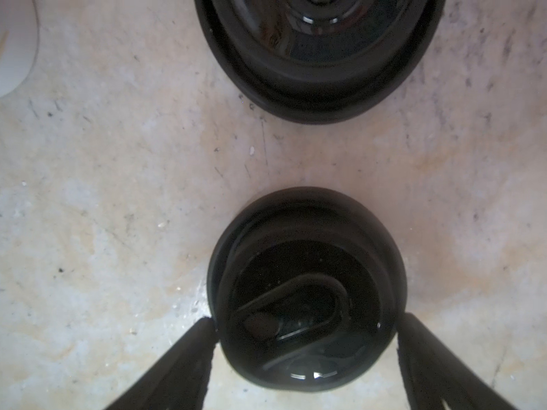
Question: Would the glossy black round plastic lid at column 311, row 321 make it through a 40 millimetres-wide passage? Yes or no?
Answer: no

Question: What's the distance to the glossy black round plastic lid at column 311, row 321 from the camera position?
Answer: roughly 96 millimetres

